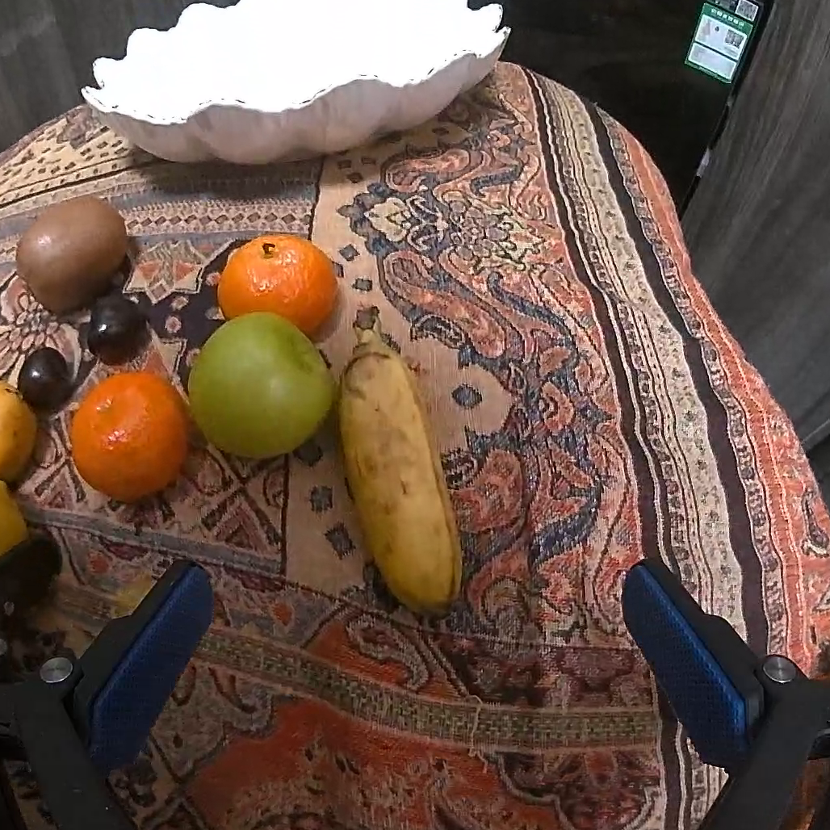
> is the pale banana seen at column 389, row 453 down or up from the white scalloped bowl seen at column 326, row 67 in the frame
down
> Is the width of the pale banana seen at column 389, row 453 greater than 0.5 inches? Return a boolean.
true
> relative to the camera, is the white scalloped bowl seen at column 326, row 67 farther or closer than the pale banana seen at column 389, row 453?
farther
